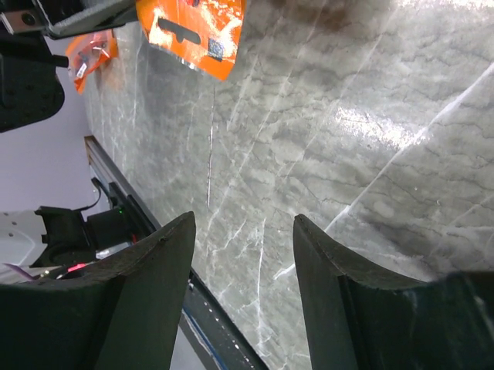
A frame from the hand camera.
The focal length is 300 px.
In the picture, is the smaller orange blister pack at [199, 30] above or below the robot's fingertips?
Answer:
Above
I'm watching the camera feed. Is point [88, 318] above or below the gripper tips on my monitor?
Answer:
Below
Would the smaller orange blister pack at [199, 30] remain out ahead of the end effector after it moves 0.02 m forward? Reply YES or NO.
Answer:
YES
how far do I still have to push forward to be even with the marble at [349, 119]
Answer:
0.036 m
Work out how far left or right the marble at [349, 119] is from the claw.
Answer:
Right by 0.051 m
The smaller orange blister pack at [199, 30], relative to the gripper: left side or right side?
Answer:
Left
